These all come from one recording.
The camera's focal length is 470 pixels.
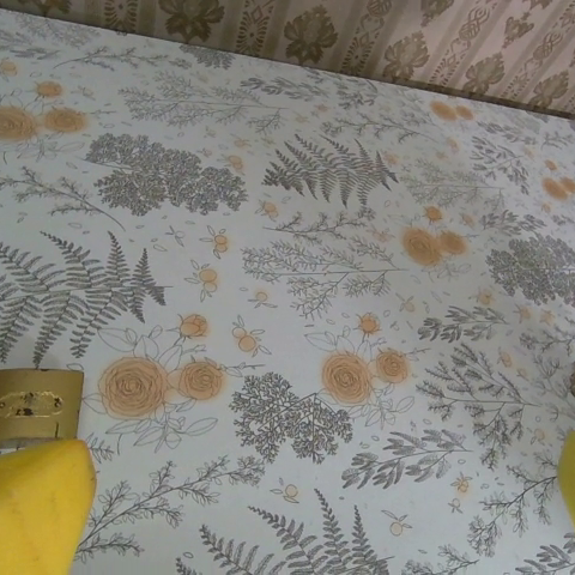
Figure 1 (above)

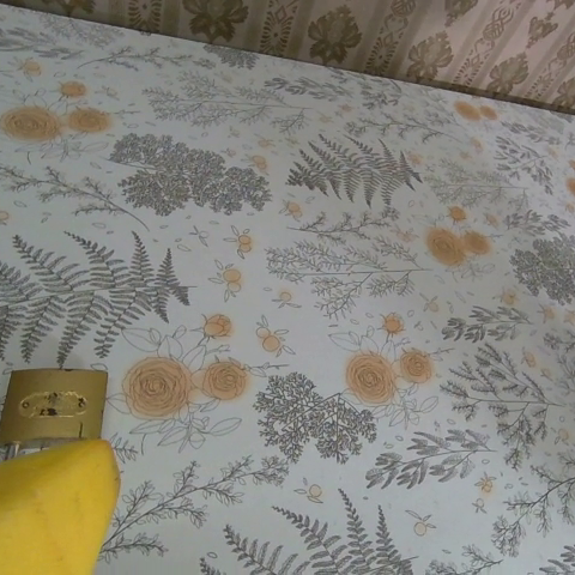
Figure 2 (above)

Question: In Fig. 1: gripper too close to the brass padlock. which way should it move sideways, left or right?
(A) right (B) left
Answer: (A)

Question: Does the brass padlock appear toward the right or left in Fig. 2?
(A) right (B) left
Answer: (B)

